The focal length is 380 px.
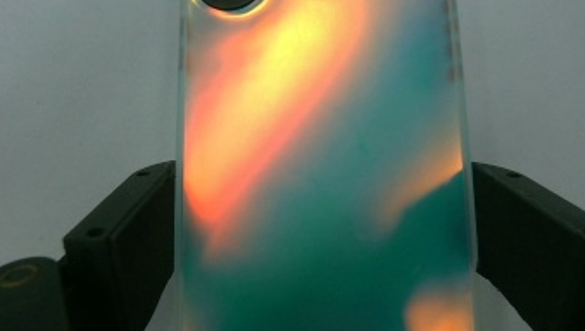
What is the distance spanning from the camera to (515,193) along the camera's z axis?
2.87 inches

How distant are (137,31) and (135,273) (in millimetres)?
79

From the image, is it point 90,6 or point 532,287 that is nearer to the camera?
point 532,287

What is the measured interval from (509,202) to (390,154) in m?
0.025

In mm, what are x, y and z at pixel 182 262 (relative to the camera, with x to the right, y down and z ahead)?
(-24, 21, 81)

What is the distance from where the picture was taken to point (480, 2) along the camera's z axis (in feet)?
0.371

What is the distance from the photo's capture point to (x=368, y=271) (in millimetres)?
81

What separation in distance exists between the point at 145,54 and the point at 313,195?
0.070 meters

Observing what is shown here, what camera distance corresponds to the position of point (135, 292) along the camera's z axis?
0.067 m

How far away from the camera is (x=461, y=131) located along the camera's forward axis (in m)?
0.086

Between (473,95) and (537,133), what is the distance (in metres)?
0.021

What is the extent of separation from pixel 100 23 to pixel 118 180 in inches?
1.94

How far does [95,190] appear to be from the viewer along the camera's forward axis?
0.356 feet

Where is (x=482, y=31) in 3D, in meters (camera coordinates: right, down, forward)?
(0.057, -0.041, 0.112)

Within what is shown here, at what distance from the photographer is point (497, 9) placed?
0.370 ft

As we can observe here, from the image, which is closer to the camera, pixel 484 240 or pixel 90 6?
pixel 484 240

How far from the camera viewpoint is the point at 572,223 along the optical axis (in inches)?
2.47

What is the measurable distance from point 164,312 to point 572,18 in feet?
0.465

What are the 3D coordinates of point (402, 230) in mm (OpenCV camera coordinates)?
(24, 14, 82)

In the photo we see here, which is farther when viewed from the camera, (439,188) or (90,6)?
(90,6)

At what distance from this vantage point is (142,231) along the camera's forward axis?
0.069 metres
